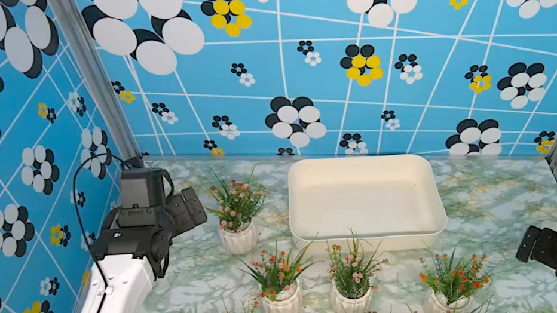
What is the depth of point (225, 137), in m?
1.22
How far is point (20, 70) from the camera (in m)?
0.81
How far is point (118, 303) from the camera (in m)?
0.49
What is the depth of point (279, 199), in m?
1.14
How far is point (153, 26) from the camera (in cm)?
97.1
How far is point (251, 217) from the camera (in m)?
1.00
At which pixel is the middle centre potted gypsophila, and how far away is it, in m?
(352, 269), 0.859 m
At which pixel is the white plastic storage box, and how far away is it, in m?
(394, 201), 1.151 m
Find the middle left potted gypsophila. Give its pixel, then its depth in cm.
(278, 273), 85.0 cm
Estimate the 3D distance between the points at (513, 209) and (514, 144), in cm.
22.6
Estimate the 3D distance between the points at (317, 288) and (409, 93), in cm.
53.4
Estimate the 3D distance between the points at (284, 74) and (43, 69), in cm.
50.9
